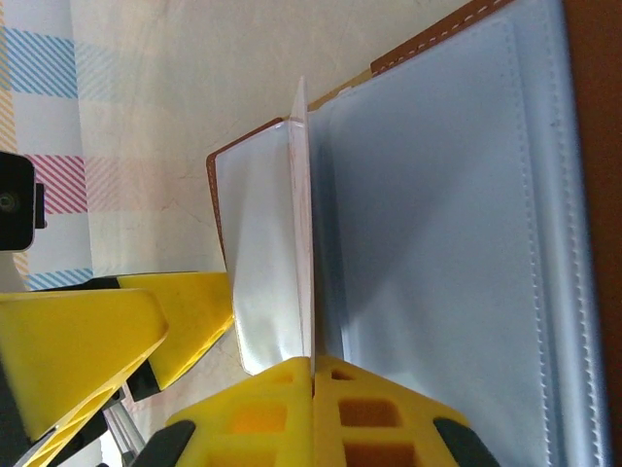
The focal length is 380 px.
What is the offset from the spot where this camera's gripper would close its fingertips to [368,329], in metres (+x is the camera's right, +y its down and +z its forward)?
(0.016, -0.009, 0.012)

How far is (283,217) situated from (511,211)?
74mm

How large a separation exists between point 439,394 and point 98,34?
46.4 centimetres

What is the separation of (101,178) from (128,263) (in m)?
0.136

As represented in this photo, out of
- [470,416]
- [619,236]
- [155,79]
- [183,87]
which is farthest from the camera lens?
[155,79]

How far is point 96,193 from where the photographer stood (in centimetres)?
46.9

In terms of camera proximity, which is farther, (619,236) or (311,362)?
(311,362)

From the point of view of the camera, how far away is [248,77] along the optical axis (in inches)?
6.48

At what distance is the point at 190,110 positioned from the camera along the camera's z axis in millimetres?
217

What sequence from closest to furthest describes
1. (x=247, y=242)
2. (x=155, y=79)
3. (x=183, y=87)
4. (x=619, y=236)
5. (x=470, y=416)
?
(x=619, y=236) < (x=470, y=416) < (x=247, y=242) < (x=183, y=87) < (x=155, y=79)

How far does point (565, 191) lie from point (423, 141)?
0.104ft

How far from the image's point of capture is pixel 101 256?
0.478m

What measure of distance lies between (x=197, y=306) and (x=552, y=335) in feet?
0.460

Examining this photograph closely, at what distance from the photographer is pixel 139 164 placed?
1.011 feet

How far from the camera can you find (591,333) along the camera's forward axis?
0.065 meters

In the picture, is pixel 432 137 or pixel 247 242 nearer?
pixel 432 137

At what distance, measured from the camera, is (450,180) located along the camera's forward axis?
0.273ft

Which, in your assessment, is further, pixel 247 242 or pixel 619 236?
pixel 247 242

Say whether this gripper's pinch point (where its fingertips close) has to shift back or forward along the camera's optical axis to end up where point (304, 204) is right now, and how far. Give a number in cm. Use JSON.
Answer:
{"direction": "forward", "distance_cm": 2.0}

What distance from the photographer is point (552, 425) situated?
7.0 cm

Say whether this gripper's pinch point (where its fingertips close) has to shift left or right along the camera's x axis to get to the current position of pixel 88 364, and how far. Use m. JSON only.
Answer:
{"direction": "left", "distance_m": 0.057}

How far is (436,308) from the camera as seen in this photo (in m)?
0.088

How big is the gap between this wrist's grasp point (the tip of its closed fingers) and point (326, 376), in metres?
0.015

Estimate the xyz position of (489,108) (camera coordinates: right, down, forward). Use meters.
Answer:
(0.036, -0.025, 0.076)

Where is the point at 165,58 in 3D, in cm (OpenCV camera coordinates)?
(-9.0, -11.2, 24.2)

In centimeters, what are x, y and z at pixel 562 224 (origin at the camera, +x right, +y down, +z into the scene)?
(4.5, -0.2, 6.7)

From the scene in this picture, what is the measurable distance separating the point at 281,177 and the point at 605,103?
89 mm
